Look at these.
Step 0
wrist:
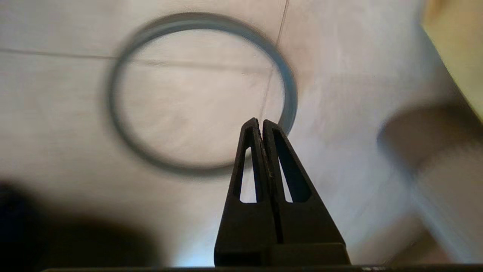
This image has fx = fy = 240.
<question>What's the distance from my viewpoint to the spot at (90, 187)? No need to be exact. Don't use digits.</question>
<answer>Forty centimetres</answer>
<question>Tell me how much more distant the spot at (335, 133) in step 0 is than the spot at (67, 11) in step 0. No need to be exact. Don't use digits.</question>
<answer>Sixteen centimetres</answer>
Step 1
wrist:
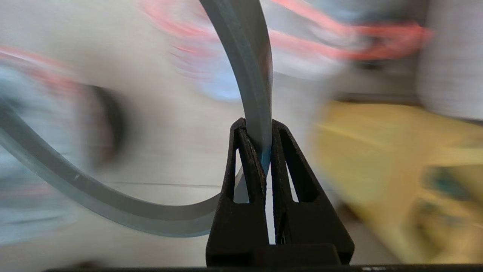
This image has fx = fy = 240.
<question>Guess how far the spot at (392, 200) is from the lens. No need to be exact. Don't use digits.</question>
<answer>Thirty-nine centimetres</answer>
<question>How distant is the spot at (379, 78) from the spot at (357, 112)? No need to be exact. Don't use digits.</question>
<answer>Twenty-one centimetres</answer>
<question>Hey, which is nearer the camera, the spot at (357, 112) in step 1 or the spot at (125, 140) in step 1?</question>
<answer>The spot at (357, 112) in step 1</answer>
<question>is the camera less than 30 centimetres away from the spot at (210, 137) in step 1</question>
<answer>No</answer>
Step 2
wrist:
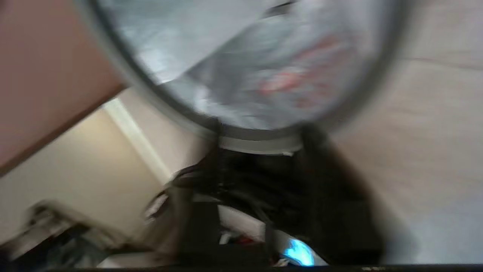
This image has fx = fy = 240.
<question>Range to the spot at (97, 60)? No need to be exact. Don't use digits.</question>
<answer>Sixty-three centimetres</answer>
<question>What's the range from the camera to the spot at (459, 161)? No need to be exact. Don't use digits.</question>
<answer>Forty-three centimetres</answer>
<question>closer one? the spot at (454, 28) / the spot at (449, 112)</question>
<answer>The spot at (454, 28)</answer>
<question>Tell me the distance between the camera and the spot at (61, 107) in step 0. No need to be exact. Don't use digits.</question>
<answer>Twenty-nine centimetres</answer>
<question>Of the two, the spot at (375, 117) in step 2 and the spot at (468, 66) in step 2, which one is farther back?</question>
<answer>The spot at (375, 117) in step 2</answer>
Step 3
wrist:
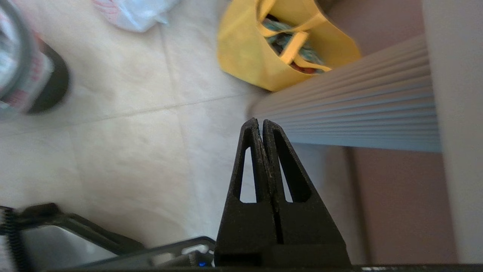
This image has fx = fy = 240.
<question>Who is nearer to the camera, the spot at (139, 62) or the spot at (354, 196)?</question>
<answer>The spot at (139, 62)</answer>
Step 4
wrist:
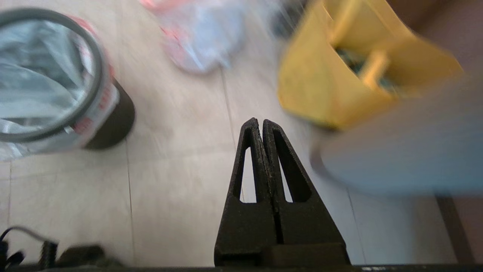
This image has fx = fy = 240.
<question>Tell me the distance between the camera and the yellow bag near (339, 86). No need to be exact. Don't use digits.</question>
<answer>Forty-nine centimetres</answer>
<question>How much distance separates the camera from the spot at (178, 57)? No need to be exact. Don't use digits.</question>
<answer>Sixty-six centimetres</answer>
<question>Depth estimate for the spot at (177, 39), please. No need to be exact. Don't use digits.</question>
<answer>Sixty-two centimetres</answer>
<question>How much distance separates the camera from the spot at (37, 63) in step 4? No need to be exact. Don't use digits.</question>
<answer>Fifty centimetres</answer>
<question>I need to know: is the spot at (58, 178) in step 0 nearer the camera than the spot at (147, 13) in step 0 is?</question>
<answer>No</answer>
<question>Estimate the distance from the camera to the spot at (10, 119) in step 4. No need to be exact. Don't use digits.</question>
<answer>Forty-five centimetres</answer>
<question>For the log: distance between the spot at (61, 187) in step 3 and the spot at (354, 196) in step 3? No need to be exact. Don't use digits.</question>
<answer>Ninety-six centimetres</answer>
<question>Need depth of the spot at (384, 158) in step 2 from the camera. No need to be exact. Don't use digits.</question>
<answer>Fifty centimetres</answer>
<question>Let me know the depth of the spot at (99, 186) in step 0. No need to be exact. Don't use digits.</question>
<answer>Forty centimetres</answer>
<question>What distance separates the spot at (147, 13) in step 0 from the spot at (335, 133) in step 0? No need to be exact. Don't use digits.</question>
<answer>Thirty-one centimetres</answer>
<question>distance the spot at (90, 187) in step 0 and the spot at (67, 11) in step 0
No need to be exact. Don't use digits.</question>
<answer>Twenty-eight centimetres</answer>
